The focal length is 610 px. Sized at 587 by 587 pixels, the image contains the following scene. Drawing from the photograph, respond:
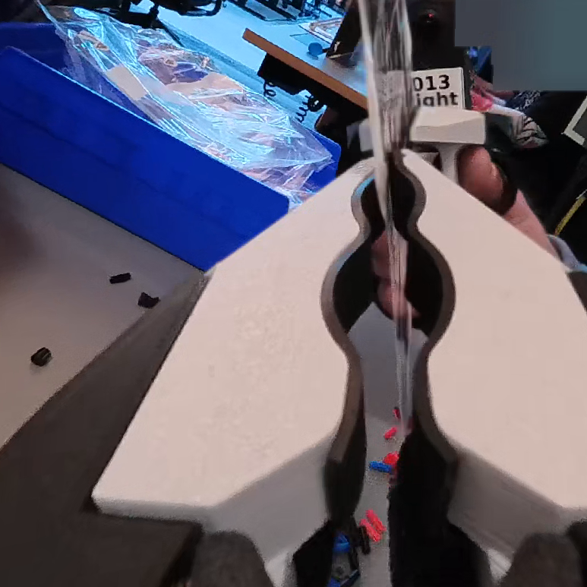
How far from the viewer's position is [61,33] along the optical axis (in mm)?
524

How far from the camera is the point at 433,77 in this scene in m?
0.354

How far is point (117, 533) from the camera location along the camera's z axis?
0.223 ft

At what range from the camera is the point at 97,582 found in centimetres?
6.5

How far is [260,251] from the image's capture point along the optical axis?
0.102 metres

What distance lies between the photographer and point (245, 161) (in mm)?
505

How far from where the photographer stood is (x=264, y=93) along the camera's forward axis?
2078 millimetres
